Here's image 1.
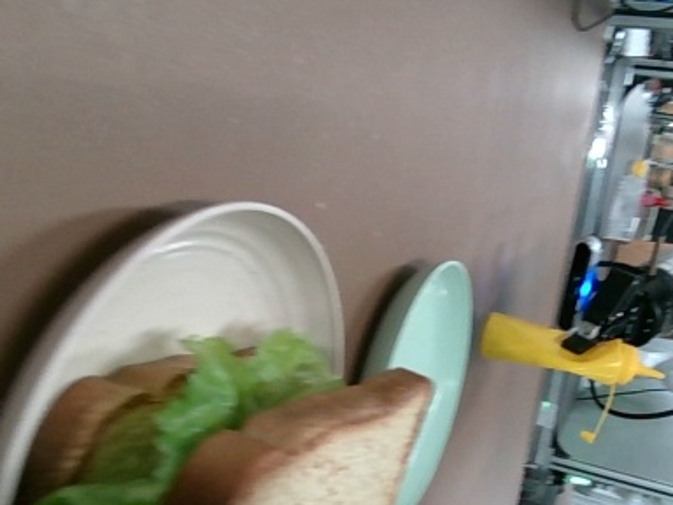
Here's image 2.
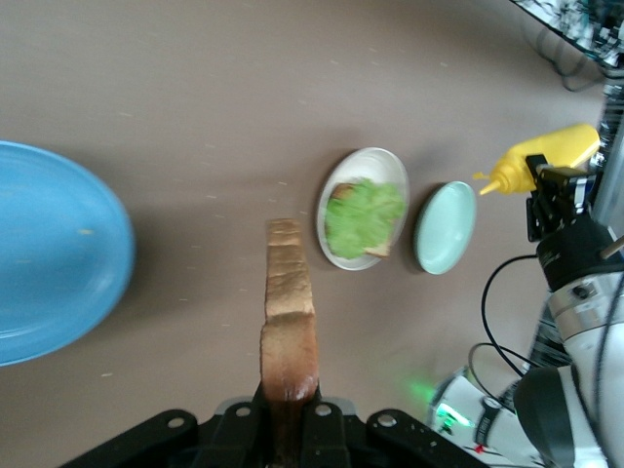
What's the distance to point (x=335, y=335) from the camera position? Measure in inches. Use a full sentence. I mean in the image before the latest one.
The z-distance from the camera to point (x=335, y=335) is 13.4in.
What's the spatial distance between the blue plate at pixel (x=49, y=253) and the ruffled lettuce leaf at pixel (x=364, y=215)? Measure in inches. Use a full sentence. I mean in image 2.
The distance of the blue plate at pixel (x=49, y=253) from the ruffled lettuce leaf at pixel (x=364, y=215) is about 15.8in.
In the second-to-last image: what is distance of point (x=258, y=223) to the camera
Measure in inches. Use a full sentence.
The distance from the camera to point (x=258, y=223) is 10.6in.
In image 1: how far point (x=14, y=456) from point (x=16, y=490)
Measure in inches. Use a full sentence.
Taking depth into account, point (x=14, y=456) and point (x=16, y=490) are 0.9in apart.
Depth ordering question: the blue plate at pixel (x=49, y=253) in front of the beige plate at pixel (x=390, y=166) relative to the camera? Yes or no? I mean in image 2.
Yes
